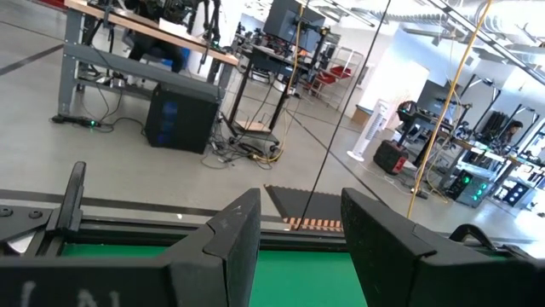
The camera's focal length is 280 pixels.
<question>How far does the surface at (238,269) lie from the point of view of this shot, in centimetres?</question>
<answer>6.8 cm</answer>
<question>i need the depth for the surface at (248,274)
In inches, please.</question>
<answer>3.2 in</answer>
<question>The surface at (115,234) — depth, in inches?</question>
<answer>10.6 in</answer>
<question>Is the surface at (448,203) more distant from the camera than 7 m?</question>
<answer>No</answer>
